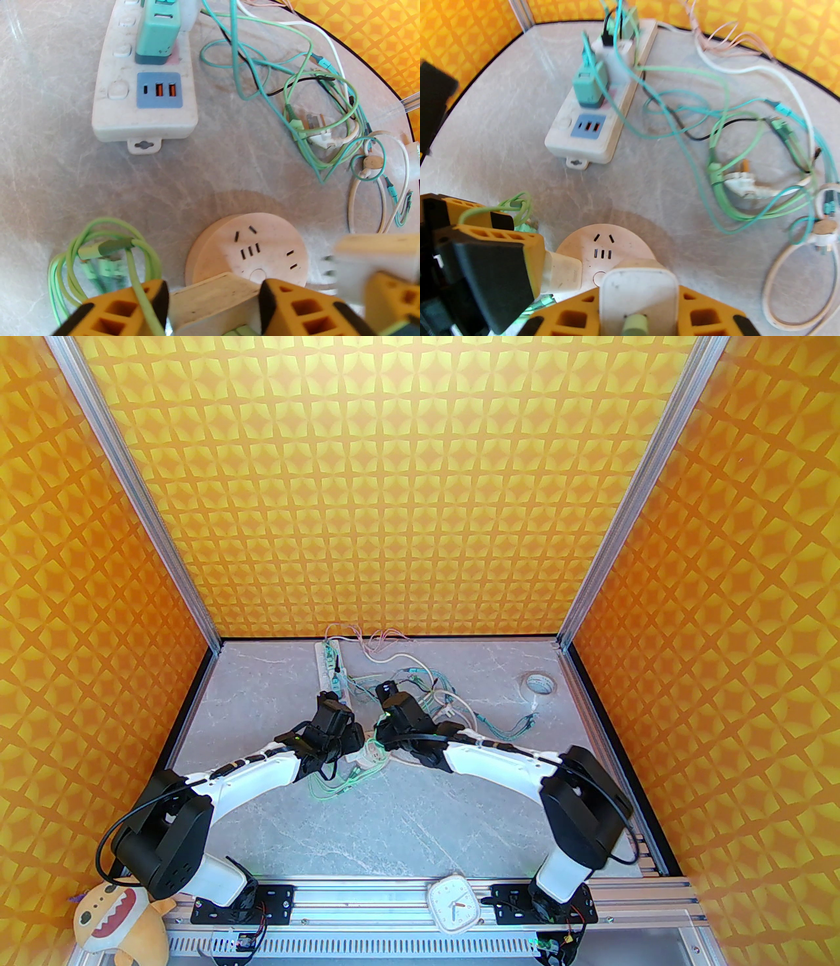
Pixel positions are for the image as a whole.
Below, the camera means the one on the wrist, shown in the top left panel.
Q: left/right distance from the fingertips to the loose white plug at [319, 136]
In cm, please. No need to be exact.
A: Compared with the fingertips, the loose white plug at [319, 136] sits off to the side by 13 centimeters right.
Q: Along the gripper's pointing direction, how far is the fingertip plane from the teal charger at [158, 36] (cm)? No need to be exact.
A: Along where the gripper points, the separation between its tips and the teal charger at [158, 36] is 9 centimeters.
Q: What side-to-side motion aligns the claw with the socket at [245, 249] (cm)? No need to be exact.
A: I need to move sideways to line up with the socket at [245, 249], and the move is 3 centimeters right.
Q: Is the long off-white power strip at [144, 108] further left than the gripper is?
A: yes
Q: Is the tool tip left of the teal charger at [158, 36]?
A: no
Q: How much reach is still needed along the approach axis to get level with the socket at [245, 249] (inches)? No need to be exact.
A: Projected onto the approach axis, the distance from the fingertips to the socket at [245, 249] comes to 2 inches.
